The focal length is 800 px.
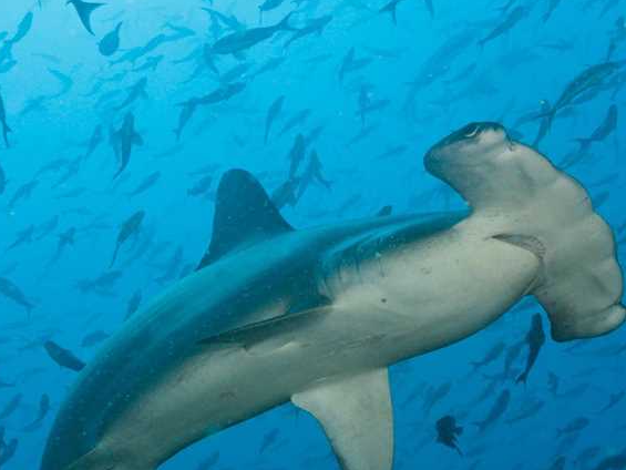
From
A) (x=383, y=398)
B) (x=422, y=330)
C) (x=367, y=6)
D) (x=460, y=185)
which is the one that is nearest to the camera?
(x=460, y=185)

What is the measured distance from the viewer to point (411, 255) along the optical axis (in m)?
2.91

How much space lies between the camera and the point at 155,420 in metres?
3.74

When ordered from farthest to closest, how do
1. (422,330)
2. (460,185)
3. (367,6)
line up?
(367,6), (422,330), (460,185)

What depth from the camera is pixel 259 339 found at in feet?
10.7

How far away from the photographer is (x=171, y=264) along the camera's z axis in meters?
17.5

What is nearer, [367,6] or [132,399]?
[132,399]

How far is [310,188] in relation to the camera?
37528mm

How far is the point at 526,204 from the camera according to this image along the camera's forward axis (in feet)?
8.75

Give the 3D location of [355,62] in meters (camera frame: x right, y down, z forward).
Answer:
(0.92, -3.63, 16.97)

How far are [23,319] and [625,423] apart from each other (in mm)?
34398

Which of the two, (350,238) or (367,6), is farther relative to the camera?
(367,6)

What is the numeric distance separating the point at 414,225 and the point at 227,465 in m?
35.4

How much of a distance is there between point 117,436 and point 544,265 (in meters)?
2.15

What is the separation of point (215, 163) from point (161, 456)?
121ft

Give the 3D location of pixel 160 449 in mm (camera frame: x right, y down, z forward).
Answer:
(-734, 1044, 3985)

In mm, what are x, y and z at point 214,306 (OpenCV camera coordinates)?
(-429, 318, 3618)

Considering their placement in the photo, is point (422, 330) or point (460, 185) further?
point (422, 330)

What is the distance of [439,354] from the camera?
30721mm

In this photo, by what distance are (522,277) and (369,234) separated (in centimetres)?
63

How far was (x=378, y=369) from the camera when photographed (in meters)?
3.71

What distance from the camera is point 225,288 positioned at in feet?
12.1

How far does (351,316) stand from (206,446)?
89.9 feet
